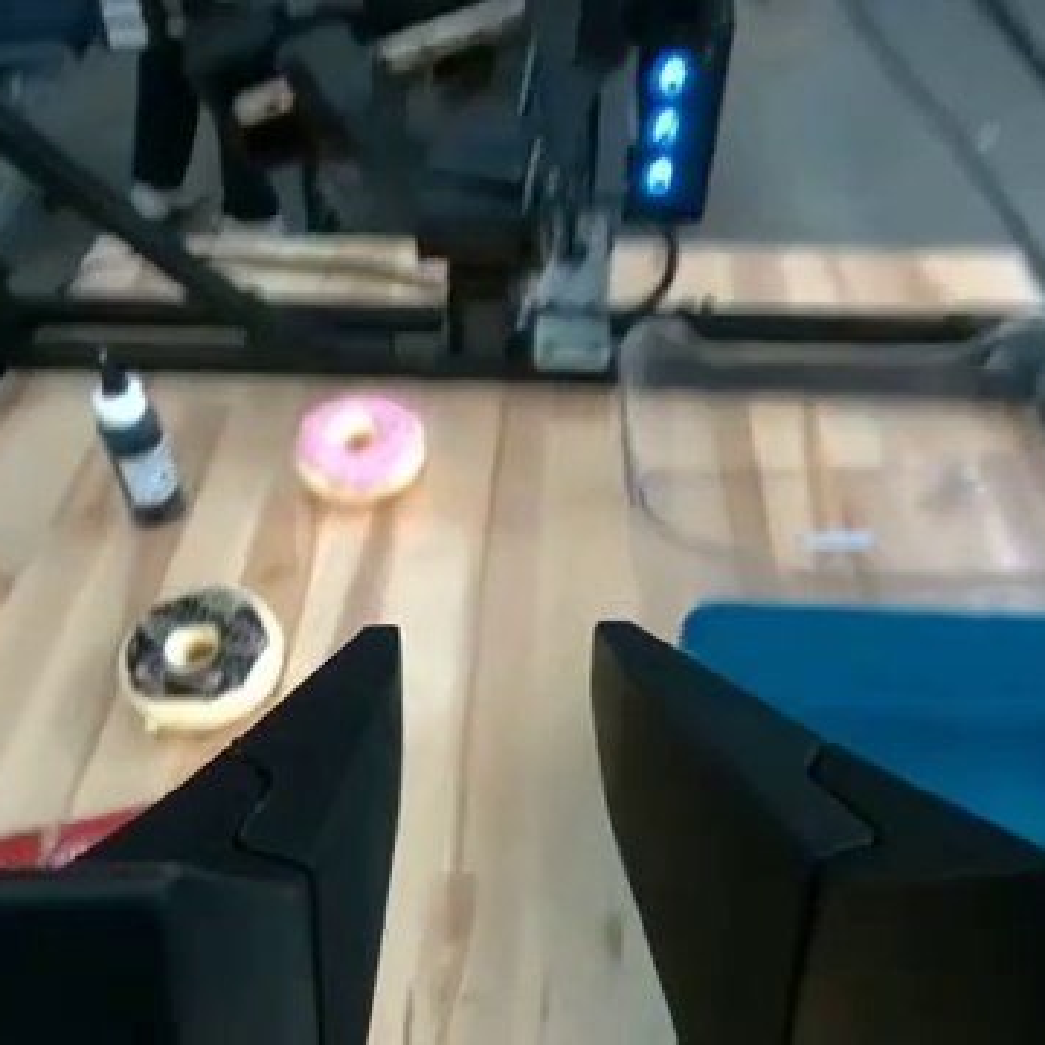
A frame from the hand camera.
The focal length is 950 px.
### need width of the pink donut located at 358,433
approx. 7.9 centimetres

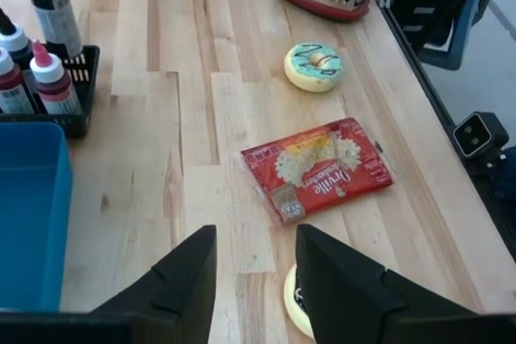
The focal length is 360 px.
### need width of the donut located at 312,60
approx. 7.8 centimetres

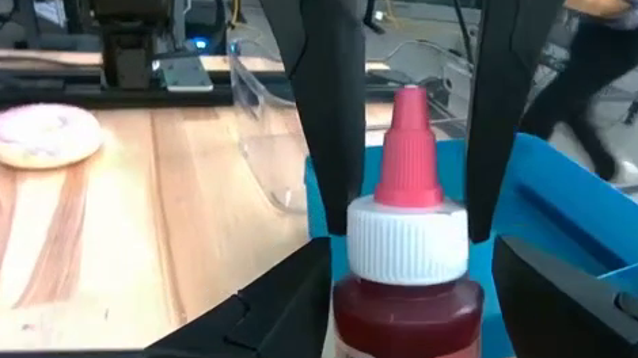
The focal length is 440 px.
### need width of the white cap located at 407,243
approx. 1.5 centimetres

